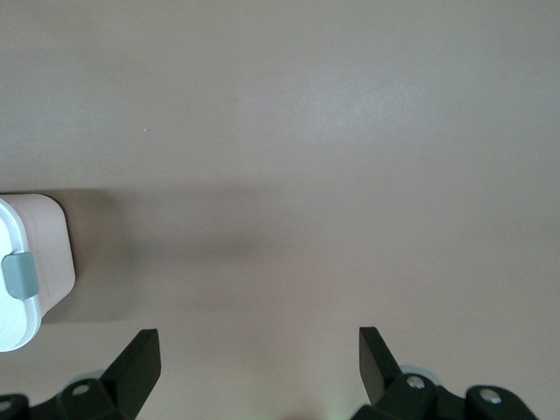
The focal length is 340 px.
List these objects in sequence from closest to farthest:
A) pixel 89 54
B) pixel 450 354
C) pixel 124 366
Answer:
pixel 124 366 → pixel 89 54 → pixel 450 354

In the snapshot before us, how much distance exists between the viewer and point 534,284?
0.61m

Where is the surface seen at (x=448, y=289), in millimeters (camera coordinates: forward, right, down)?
(621, 307, 144)

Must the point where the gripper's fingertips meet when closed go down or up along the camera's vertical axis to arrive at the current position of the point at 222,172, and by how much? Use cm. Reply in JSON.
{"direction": "up", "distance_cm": 12.7}

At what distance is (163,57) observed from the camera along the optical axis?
0.55 meters

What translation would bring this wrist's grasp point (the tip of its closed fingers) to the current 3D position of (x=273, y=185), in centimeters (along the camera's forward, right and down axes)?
(42.6, -0.4, -10.4)

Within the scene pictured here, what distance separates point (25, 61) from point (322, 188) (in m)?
0.54

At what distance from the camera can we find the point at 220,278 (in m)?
0.63

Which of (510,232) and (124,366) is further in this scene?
(510,232)

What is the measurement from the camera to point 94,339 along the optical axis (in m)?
0.66

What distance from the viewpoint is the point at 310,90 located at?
554mm

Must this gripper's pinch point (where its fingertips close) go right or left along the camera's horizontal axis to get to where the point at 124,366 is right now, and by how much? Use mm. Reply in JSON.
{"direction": "left", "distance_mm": 45}

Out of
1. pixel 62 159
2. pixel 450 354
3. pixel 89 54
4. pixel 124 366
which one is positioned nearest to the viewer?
pixel 124 366

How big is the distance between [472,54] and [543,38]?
11.0 cm

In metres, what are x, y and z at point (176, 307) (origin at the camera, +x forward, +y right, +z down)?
(0.642, -0.201, 0.183)

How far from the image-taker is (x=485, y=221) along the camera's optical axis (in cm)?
59.3

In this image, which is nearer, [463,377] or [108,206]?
[108,206]

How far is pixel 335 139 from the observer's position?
570 millimetres

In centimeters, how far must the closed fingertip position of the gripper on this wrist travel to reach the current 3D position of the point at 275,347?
53.3

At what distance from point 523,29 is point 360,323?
0.56m

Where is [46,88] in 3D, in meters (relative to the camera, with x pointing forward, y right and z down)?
(0.564, -0.395, -0.206)

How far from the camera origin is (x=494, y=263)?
0.61 metres

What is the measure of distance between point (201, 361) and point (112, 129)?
1.525 ft

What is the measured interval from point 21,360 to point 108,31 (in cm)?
65.3

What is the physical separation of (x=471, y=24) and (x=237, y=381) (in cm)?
75.9

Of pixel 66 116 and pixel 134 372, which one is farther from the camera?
pixel 66 116

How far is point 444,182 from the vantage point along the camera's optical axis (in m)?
0.58
